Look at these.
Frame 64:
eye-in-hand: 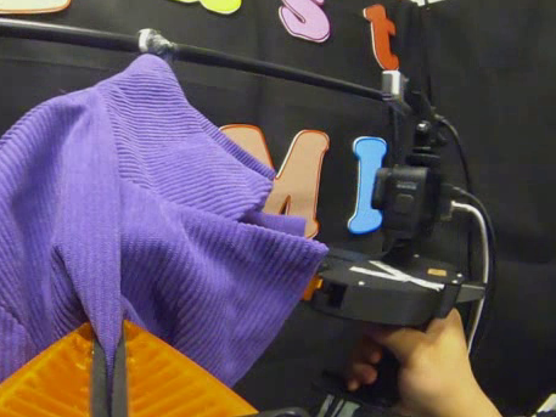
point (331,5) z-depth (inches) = 38.2
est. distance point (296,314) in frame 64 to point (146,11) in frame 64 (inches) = 32.5
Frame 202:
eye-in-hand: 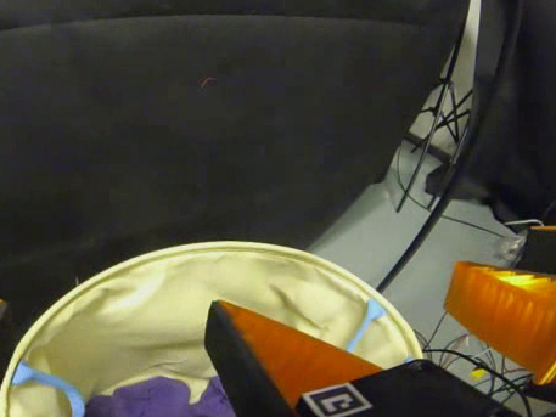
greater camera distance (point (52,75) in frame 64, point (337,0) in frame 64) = point (337,0) in frame 64
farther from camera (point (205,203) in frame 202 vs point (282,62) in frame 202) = point (205,203) in frame 202
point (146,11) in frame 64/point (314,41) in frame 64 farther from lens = point (314,41) in frame 64
